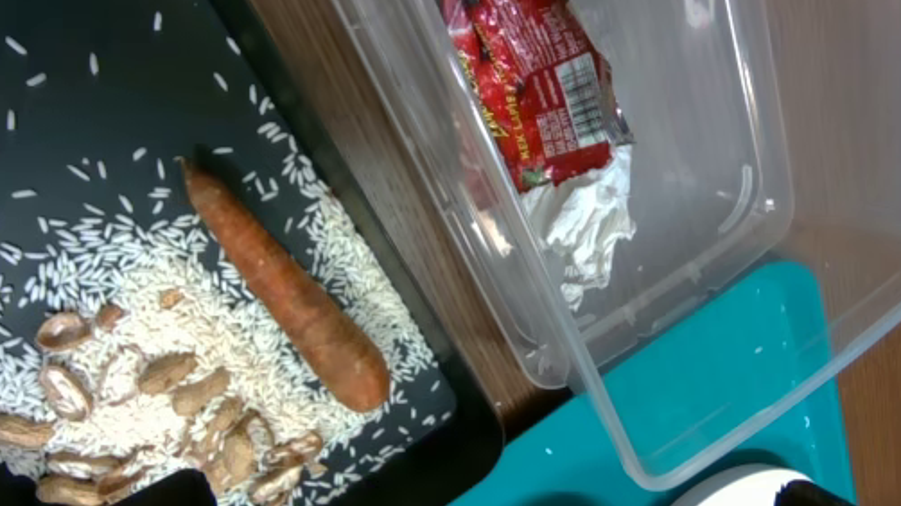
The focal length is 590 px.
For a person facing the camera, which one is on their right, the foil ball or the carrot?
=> the carrot
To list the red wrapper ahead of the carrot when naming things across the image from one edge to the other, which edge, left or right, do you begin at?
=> right
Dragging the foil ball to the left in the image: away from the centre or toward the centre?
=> toward the centre
